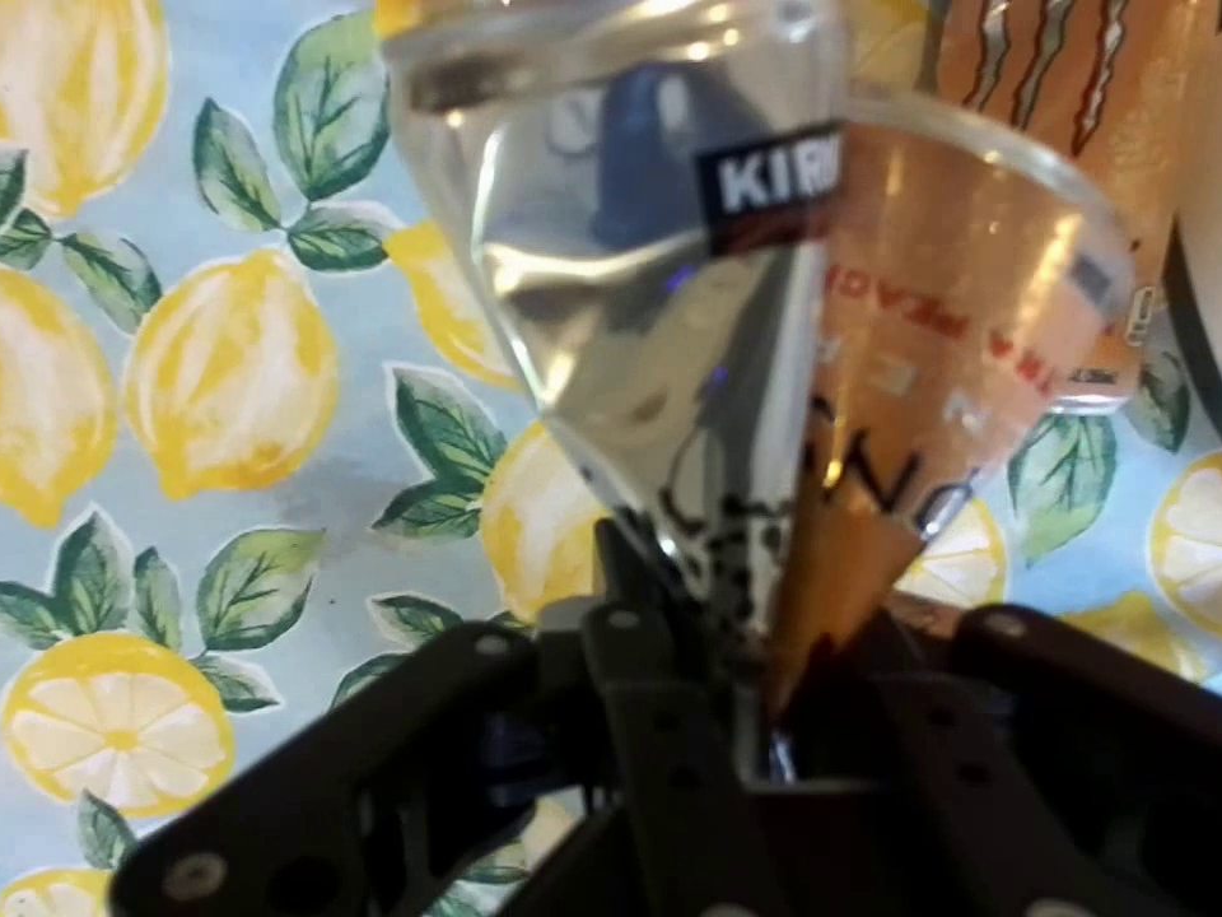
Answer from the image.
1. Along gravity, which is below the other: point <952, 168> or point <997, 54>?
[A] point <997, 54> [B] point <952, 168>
[A] point <997, 54>
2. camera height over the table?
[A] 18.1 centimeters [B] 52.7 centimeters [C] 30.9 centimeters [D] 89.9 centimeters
[C] 30.9 centimeters
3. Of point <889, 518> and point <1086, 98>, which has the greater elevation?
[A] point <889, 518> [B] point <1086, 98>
[A] point <889, 518>
